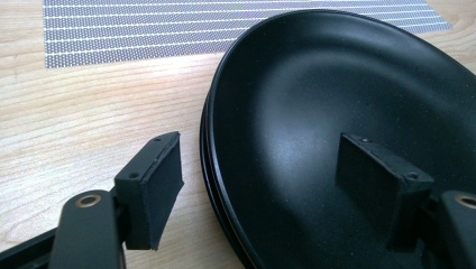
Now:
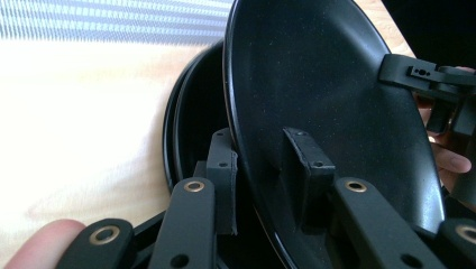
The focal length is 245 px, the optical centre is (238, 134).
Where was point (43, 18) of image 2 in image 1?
[98, 46]
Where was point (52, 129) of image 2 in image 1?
[99, 139]
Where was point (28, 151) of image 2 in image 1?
[79, 160]
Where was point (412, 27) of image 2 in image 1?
out of view
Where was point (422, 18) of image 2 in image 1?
out of view
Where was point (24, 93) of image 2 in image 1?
[79, 110]
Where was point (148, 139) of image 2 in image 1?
[189, 145]
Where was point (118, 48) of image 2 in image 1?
[160, 62]
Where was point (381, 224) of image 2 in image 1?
on the gripper
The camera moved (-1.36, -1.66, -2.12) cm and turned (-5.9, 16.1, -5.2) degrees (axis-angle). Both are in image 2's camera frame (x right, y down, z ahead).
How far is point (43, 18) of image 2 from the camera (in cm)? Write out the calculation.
Match in image 1: (98, 46)
Lens distortion: small
With the camera's turn undone = (98, 46) rotated by (5.9, -16.1, 5.2) degrees = (-13, -31)
Disparity in x = -13 − 43 = -56 px
Pixels from centre = -13 − 238 = -251 px
Depth = (focal length × move right − pixels from centre × move ahead) ÷ disparity = (245 × (-1.36) − (-251) × (-2.12)) ÷ (-56) = (-333.2 − 532.12) ÷ (-56) = -865.32 ÷ (-56) = 15.5 cm
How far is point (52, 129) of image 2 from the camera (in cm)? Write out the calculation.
Match in image 1: (99, 139)
Lens distortion: small
With the camera's turn undone = (99, 139) rotated by (5.9, -16.1, 5.2) degrees = (-13, 92)
Disparity in x = -13 − 52 = -65 px
Pixels from centre = -13 − 238 = -251 px
Depth = (focal length × move right − pixels from centre × move ahead) ÷ disparity = (245 × (-1.36) − (-251) × (-2.12)) ÷ (-65) = (-333.2 − 532.12) ÷ (-65) = -865.32 ÷ (-65) = 13.3 cm
